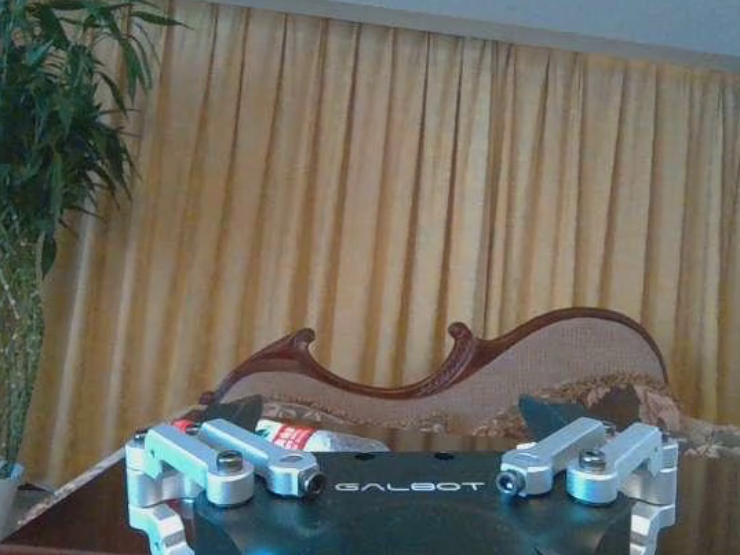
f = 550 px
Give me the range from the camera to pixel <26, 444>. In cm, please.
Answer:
230.7 cm
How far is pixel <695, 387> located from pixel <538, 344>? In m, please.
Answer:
1.149 m
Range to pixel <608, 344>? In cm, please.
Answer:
198.5 cm
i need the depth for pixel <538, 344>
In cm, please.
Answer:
199.2 cm
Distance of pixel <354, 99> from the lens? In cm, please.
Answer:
256.8 cm
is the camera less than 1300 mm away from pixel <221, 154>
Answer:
no
